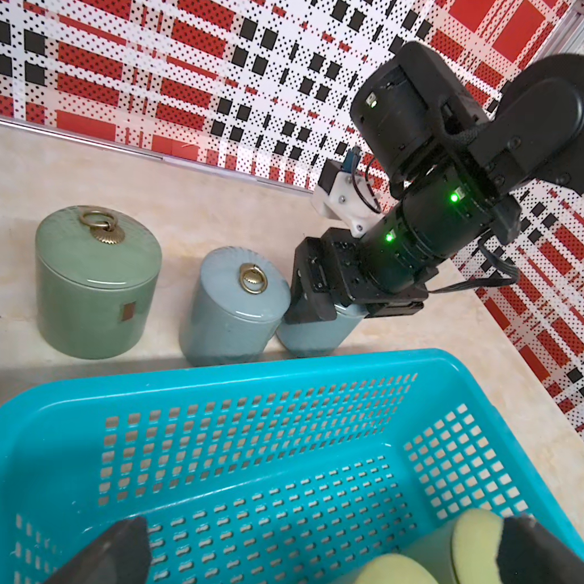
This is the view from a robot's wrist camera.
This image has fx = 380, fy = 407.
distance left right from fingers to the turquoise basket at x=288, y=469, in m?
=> 0.028 metres to the left
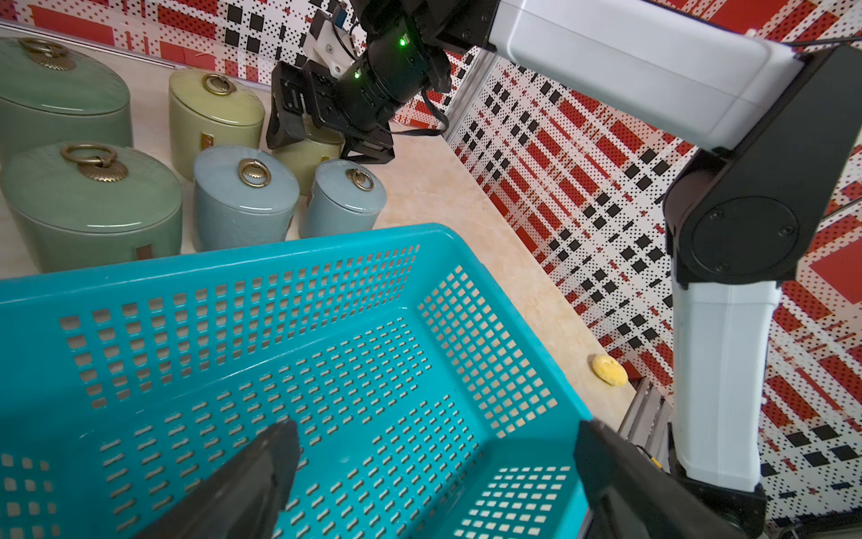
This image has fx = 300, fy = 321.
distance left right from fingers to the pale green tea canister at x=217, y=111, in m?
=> 0.211 metres to the left
